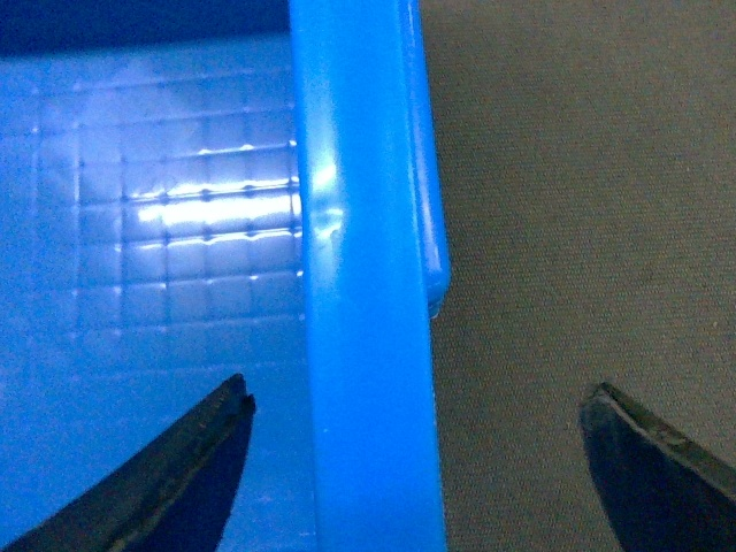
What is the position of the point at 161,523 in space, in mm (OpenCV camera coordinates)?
(-31, 35, 66)

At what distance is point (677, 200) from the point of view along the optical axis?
0.234 m

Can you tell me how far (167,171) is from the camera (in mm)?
232

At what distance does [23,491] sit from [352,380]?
8.94 inches

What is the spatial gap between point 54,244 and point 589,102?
0.284 m

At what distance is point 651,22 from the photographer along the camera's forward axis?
0.254 metres

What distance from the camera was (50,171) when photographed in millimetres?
234

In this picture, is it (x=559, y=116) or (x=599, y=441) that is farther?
(x=559, y=116)

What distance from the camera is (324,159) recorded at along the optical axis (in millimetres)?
69

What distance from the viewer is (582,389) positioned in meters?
0.216

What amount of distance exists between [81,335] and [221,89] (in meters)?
0.142

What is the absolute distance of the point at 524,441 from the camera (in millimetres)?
211

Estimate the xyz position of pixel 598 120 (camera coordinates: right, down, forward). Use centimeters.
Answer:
(11.7, -8.7, 24.2)

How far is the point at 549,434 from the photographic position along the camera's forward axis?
0.212 m

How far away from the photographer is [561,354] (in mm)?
219

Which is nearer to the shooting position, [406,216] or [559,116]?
[406,216]

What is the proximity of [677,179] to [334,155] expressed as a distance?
23.5 cm

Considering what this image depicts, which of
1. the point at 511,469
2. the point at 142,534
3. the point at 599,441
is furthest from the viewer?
the point at 511,469

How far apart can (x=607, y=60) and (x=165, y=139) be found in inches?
9.43

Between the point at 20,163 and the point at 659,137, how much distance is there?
13.06 inches

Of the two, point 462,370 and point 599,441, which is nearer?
point 599,441

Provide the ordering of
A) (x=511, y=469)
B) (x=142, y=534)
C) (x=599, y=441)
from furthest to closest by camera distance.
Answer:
(x=511, y=469)
(x=599, y=441)
(x=142, y=534)

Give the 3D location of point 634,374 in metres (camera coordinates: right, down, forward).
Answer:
(0.122, 0.042, 0.217)
